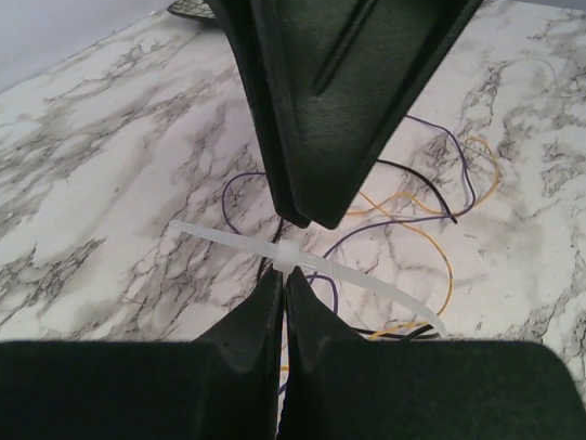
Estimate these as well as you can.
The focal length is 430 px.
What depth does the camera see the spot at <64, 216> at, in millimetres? ~356 millimetres.
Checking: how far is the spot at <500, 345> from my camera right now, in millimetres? ~34 millimetres.
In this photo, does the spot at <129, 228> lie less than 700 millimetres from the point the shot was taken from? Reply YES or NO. YES.
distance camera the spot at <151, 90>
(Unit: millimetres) ~484 millimetres.
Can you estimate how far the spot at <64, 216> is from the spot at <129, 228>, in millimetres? ~66 millimetres.
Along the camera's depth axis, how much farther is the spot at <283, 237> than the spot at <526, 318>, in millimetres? ~61 millimetres.
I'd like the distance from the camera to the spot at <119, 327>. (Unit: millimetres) ~279 millimetres.
